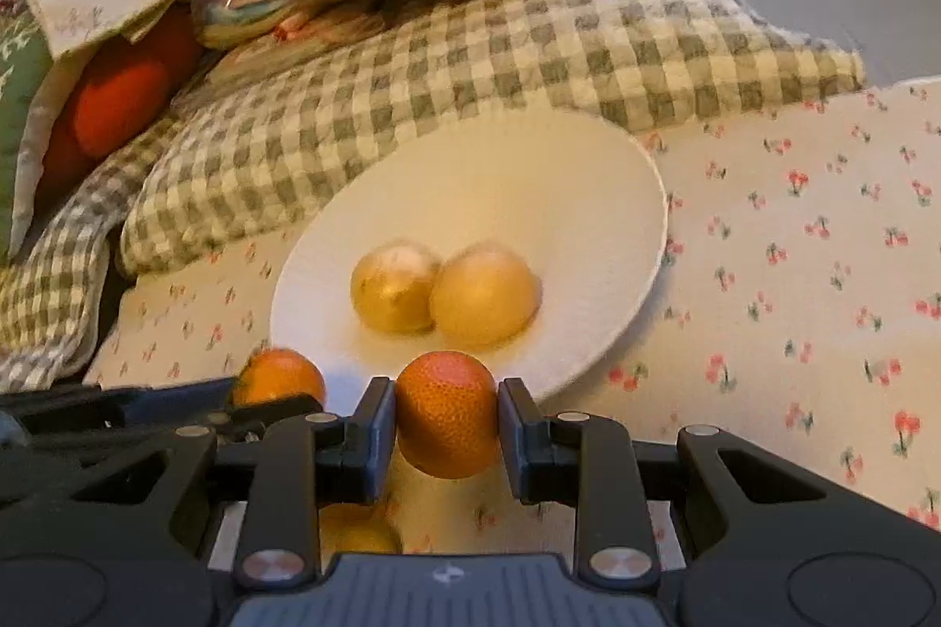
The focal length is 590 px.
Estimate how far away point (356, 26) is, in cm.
50.0
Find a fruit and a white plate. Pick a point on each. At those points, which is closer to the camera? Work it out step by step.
Fruit: pixel (448, 412), depth ≈ 13.3 cm
White plate: pixel (562, 188), depth ≈ 31.2 cm
Compare the depths: 13.3 < 31.2
Closer: fruit
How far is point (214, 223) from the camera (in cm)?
45.2
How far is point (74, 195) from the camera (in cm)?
53.1
